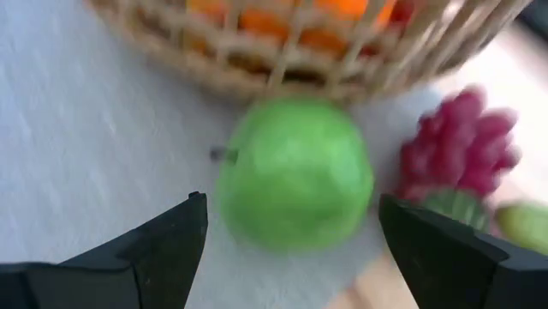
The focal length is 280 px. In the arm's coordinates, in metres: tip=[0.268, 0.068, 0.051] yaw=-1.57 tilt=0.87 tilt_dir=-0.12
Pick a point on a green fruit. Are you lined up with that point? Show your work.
Green fruit: at (295, 183)
Where the gripper would land if lowered straight down: (289, 218)
Offset right in the image ≈ 0.002 m
Offset up in the image ≈ 0.014 m
Image right, in the arm's axes = (cos(yaw), sin(yaw)) = (cos(-1.57), sin(-1.57)) = (0.001, -1.000)
Image up, in the arm's axes = (-sin(yaw), cos(yaw)) = (1.000, 0.001)
Move = offset right × image right + offset up × image up = 0.002 × (0.001, -1.000) + 0.014 × (1.000, 0.001) = (0.014, -0.002) m
Goal = tip + move = (0.268, 0.068) + (0.014, -0.002) = (0.282, 0.066) m
Length of the move = √(0.014² + (-0.002)²) = 0.014 m
Lined up (within 0.02 m)? 0.014 < 0.02, so yes
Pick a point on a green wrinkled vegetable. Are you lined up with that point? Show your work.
Green wrinkled vegetable: at (454, 202)
Where the gripper would land if lowered straight down: (289, 218)
Offset right in the image ≈ 0.092 m
Offset up in the image ≈ 0.014 m
Image right, in the arm's axes = (cos(yaw), sin(yaw)) = (cos(-1.57), sin(-1.57)) = (0.001, -1.000)
Image up, in the arm's axes = (-sin(yaw), cos(yaw)) = (1.000, 0.001)
Move = offset right × image right + offset up × image up = 0.092 × (0.001, -1.000) + 0.014 × (1.000, 0.001) = (0.014, -0.092) m
Goal = tip + move = (0.268, 0.068) + (0.014, -0.092) = (0.282, -0.024) m
Length of the move = √(0.014² + (-0.092)²) = 0.093 m
Lined up (within 0.02 m)? 0.093 ≥ 0.02, so no
